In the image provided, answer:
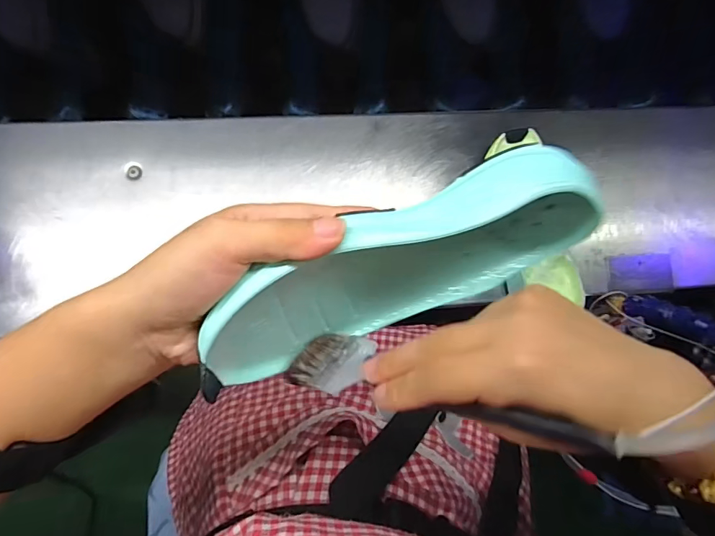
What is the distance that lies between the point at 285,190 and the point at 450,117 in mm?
220

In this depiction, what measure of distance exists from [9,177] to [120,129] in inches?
5.01

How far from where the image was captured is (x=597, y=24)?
2.029 ft

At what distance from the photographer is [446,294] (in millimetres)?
274

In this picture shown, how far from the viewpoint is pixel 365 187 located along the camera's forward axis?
526 millimetres

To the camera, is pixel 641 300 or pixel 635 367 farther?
pixel 641 300

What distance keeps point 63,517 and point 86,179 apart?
1.143 feet

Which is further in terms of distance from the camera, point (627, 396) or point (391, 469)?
point (391, 469)

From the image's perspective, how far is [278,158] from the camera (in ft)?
1.72

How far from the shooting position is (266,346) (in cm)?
24.0

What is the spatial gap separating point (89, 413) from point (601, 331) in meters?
0.24

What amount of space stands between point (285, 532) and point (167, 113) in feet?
1.68

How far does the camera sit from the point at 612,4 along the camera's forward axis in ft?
2.04

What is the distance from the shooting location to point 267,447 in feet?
1.26

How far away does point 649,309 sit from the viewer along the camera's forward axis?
478mm

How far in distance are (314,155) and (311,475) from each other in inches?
13.59

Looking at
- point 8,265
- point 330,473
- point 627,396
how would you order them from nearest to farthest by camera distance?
point 627,396 → point 330,473 → point 8,265

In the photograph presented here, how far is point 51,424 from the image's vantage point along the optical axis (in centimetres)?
20.5

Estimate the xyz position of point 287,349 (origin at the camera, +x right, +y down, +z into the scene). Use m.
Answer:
(-0.039, 0.046, 0.253)

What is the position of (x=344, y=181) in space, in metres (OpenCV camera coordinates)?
(-0.015, -0.101, 0.527)

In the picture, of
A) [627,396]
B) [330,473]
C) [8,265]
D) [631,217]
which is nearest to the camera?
[627,396]

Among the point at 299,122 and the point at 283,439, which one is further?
the point at 299,122

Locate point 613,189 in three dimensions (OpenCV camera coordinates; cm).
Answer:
(33.4, -10.2, 56.8)
